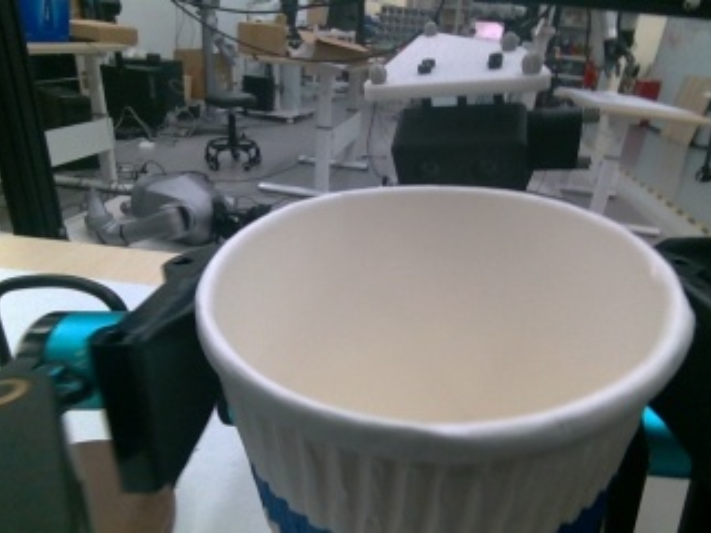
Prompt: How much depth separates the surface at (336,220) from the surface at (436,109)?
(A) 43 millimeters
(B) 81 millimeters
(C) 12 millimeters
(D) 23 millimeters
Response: (A)

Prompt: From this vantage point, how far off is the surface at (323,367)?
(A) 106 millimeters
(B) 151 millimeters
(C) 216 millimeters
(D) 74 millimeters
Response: (A)

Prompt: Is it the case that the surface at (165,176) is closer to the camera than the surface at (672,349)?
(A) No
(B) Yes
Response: (A)

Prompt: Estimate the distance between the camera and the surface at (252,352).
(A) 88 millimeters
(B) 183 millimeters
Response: (A)

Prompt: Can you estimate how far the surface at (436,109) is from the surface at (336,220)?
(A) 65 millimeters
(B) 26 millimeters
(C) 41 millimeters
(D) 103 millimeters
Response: (A)

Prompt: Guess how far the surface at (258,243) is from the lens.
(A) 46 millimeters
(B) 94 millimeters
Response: (B)

